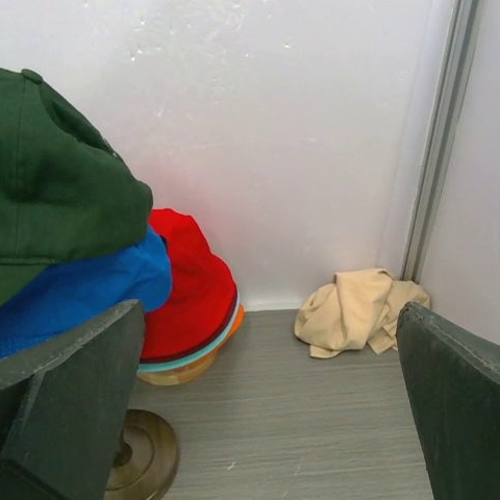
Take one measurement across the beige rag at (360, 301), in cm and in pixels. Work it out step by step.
True span ≈ 12.7 cm
Endpoints: (358, 271), (364, 344)
Span in the image = √((364 - 358)² + (344 - 271)²) = 73 px
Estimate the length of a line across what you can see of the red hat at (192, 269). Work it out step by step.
True span ≈ 18.7 cm
Endpoints: (187, 355), (196, 223)
Span in the image = √((196 - 187)² + (355 - 223)²) = 132 px
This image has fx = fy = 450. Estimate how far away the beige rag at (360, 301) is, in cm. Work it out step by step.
Distance = focal length · true span / span in the image = 450 · 12.7 / 73 = 78.3 cm
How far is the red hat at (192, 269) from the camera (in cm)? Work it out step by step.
Distance = focal length · true span / span in the image = 450 · 18.7 / 132 = 63.8 cm
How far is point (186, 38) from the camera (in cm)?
60.5
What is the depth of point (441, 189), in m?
0.73
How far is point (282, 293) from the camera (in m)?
0.88
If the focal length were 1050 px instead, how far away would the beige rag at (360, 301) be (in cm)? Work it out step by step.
Distance = focal length · true span / span in the image = 1050 · 12.7 / 73 = 182.7 cm
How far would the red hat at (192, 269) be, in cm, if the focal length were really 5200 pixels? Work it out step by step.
Distance = focal length · true span / span in the image = 5200 · 18.7 / 132 = 736.7 cm
